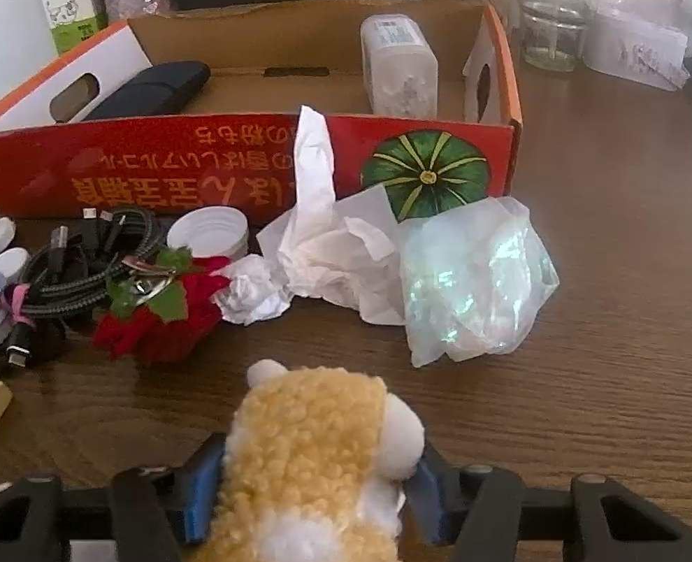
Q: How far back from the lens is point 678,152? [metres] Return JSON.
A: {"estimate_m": 0.339}
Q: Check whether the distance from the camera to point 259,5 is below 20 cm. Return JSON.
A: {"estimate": false}
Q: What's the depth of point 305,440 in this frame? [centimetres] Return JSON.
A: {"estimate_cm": 10.9}
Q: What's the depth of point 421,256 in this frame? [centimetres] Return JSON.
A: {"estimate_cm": 18.3}
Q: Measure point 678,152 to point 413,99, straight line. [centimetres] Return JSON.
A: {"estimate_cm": 21.8}
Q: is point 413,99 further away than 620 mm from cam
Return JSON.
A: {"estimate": false}
